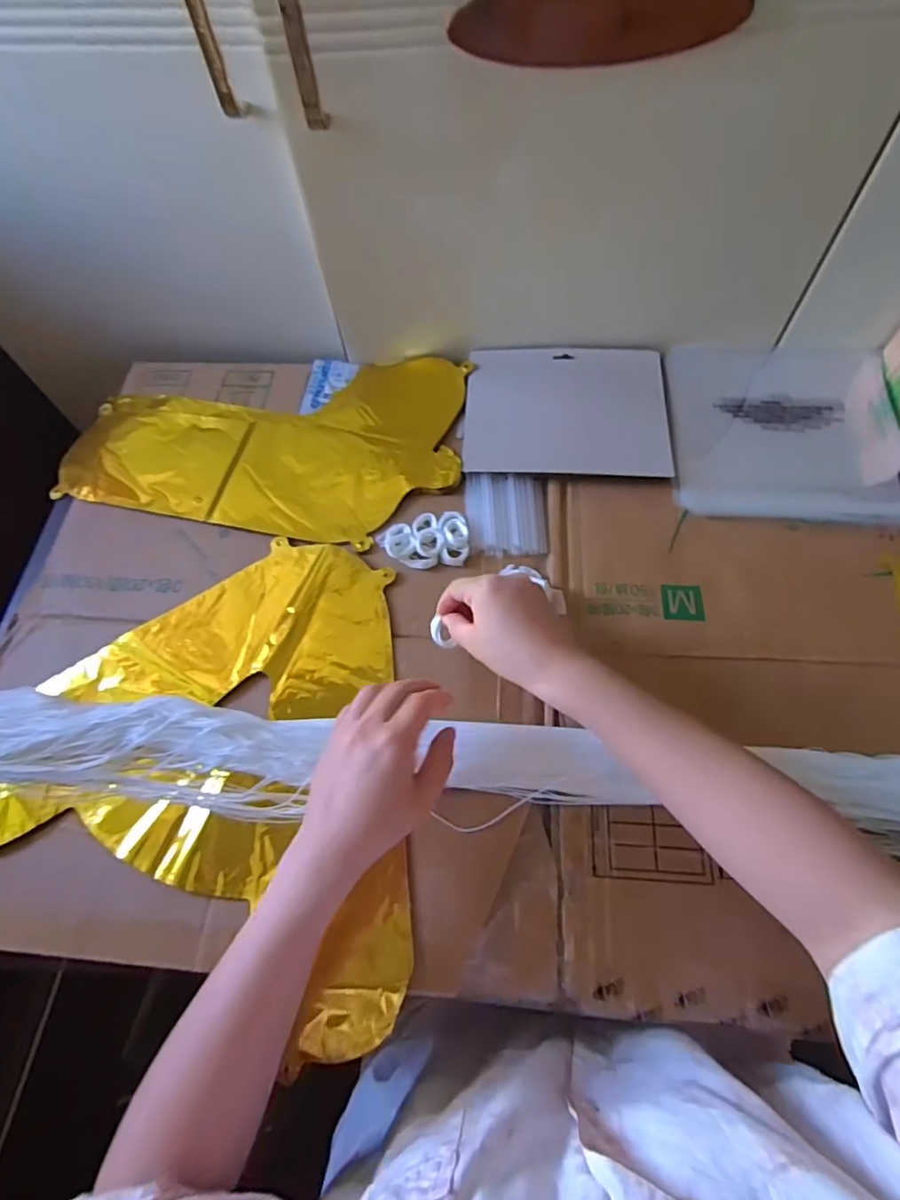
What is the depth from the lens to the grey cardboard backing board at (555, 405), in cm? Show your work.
Opposite edges: (465, 408), (667, 415)
Real size across the view ≈ 20.2 cm
Apparent size = √((667 - 465)² + (415 - 408)²) = 202 px
Focal length ≈ 580 px
Distance from the camera = focal length × real size / apparent size = 580 × 20.2 / 202 = 58.0 cm
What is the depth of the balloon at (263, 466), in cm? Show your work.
Opposite edges: (54, 495), (443, 444)
Real size across the view ≈ 39.8 cm
Apparent size = √((443 - 54)² + (495 - 444)²) = 392 px
Distance from the camera = focal length × real size / apparent size = 580 × 39.8 / 392 = 58.9 cm
